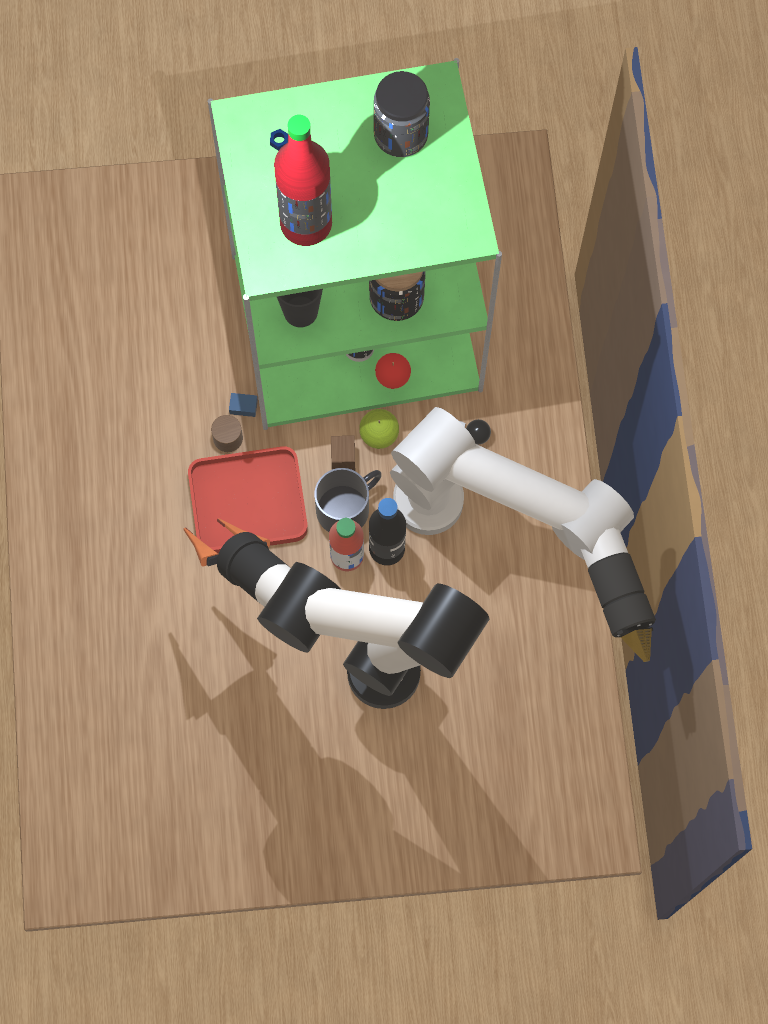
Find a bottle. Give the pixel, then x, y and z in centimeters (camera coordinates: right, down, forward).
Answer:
[346, 544], at (-6.0, 5.2, 337.6)

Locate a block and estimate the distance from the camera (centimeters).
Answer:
(243, 404), 356.3 centimeters

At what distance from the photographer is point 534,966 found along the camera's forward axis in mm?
3991

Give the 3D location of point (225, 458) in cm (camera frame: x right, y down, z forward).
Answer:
(-26.5, -8.9, 353.7)

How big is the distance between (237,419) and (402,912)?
3.531ft

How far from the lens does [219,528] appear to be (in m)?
3.518

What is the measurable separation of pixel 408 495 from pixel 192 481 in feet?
1.267

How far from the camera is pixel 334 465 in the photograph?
3511 millimetres

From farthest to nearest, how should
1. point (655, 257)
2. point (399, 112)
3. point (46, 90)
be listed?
point (46, 90), point (655, 257), point (399, 112)

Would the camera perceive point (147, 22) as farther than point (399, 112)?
Yes

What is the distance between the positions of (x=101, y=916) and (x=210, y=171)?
1.300m

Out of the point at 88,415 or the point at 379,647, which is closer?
the point at 379,647

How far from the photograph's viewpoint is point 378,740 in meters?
3.417

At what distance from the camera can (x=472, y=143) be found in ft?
10.191

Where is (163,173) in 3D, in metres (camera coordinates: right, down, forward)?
(-0.387, -0.594, 3.712)

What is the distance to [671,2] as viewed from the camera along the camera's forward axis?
15.081ft

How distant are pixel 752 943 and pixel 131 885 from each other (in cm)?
130.0

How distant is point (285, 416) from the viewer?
356.1 cm

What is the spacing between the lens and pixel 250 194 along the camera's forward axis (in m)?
3.081
